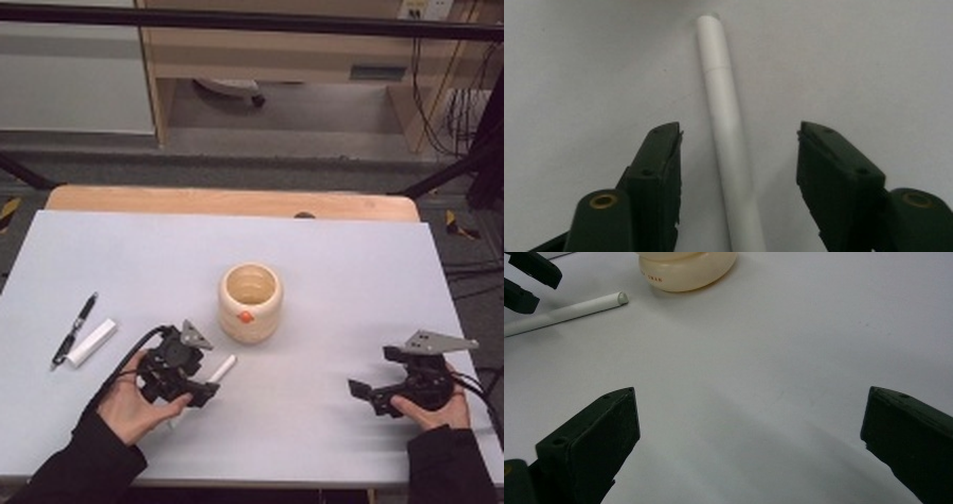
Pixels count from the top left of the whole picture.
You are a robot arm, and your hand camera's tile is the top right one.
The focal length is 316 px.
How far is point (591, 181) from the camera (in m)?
0.13
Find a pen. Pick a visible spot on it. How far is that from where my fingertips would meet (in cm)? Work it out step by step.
Where the fingertips would meet: pixel (733, 150), depth ≈ 11.4 cm
Pen: pixel (729, 135), depth ≈ 13.1 cm
Forward = object depth - fingertip depth = 13.1 - 11.4 = 1.7 cm
Right of the fingertips ≈ 0.0 cm
Down from the fingertips ≈ -0.5 cm
Total distance = sqrt(forward^2 + right^2 + down^2) = sqrt(1.7^2 + 0.0^2 + (-0.5)^2) = 1.8 cm
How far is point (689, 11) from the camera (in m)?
0.15
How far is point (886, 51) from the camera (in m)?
0.15
